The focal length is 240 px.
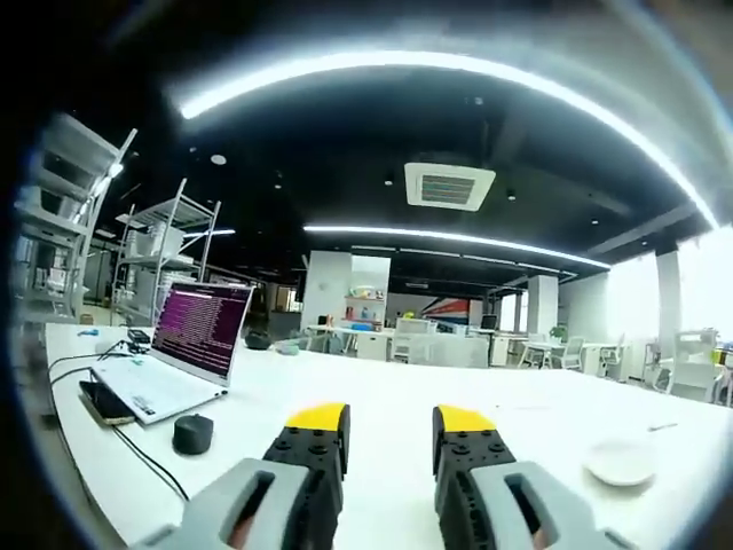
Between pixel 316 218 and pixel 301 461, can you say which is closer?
pixel 301 461

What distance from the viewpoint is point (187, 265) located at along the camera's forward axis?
68.82 inches

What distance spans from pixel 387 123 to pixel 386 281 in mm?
2860

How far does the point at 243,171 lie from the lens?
2.457 meters

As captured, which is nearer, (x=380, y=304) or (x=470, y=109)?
(x=470, y=109)

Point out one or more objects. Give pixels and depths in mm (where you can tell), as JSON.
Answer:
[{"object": "white table", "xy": [378, 401], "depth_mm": 573}, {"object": "open laptop", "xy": [183, 351], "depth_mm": 439}, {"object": "saucer", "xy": [620, 462]}]

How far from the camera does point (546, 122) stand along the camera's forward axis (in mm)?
1311

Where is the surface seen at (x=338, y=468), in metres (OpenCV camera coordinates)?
(-0.016, 0.059, 0.067)

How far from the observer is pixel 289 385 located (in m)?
0.599

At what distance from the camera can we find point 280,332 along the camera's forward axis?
5054 millimetres

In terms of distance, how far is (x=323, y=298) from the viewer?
206.43 inches

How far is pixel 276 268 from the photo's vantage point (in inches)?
206.85

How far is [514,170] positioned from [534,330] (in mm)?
4491

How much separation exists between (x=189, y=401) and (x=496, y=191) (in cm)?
321.1

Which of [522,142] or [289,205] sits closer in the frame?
[522,142]

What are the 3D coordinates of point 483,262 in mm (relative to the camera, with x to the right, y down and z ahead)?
(2329, -777, 5303)

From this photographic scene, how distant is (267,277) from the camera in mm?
5217

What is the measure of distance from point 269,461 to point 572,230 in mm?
4419
